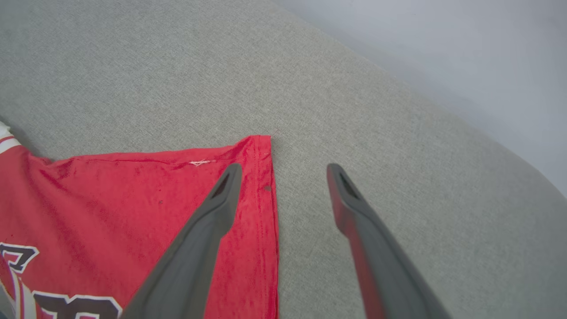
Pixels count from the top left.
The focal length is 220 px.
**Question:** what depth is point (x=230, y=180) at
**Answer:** around 3.7 in

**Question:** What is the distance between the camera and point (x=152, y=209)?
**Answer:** around 8.5 in

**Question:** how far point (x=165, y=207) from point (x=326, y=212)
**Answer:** around 6.5 in

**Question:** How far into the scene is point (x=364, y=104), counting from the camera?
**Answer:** around 10.9 in

